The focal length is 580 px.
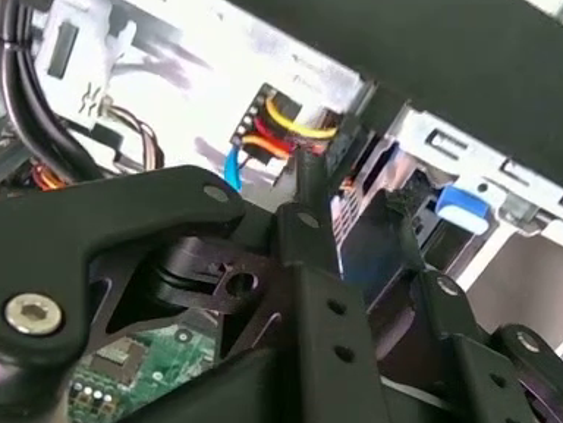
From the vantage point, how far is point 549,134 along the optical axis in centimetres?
15.9

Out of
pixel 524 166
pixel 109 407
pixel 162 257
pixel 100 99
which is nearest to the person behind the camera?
pixel 162 257

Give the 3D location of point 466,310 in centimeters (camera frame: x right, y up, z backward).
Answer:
(3.8, -2.0, -11.7)

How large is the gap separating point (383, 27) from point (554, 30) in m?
0.044

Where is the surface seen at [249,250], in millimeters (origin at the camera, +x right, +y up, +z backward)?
(-6, -7, -108)

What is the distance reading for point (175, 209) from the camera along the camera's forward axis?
100 millimetres

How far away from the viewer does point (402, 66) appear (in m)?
0.153

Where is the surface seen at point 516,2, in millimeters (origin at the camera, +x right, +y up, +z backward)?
(59, 52, -145)

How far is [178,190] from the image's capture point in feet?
0.347

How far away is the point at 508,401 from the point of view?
0.284 ft

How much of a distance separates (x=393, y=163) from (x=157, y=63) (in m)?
0.174

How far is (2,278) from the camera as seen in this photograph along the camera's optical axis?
7.1 cm

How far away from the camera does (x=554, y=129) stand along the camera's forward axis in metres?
0.158

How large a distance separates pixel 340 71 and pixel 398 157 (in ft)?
0.210

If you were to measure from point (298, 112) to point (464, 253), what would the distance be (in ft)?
0.249

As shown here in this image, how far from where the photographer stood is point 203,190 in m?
0.109

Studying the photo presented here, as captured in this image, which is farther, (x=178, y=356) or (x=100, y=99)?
(x=178, y=356)

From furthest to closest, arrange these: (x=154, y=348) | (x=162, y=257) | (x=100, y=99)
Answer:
(x=154, y=348) > (x=100, y=99) > (x=162, y=257)

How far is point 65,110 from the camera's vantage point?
0.284 meters

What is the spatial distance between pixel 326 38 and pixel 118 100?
0.720 ft

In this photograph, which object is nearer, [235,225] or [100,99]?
[235,225]

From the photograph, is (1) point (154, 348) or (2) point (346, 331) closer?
(2) point (346, 331)

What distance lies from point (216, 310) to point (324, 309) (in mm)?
31
